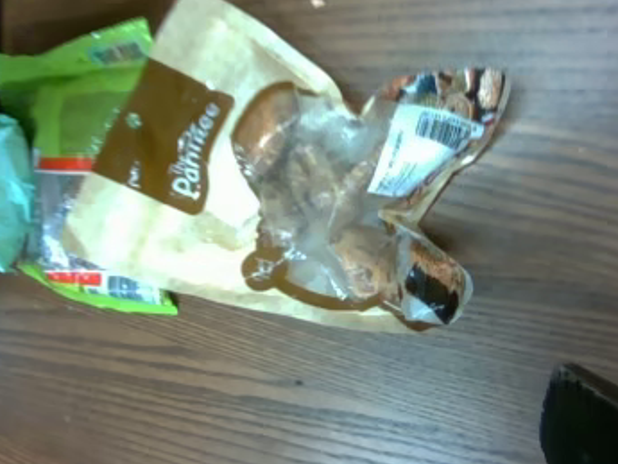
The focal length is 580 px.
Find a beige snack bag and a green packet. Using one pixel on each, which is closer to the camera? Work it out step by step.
Beige snack bag: at (257, 197), depth ~ 29.7 cm
Green packet: at (67, 86), depth ~ 35.9 cm
Comparison: 29.7 < 35.9
Closer: beige snack bag
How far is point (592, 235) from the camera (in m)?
0.269
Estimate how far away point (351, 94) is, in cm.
31.3
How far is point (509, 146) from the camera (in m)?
0.282
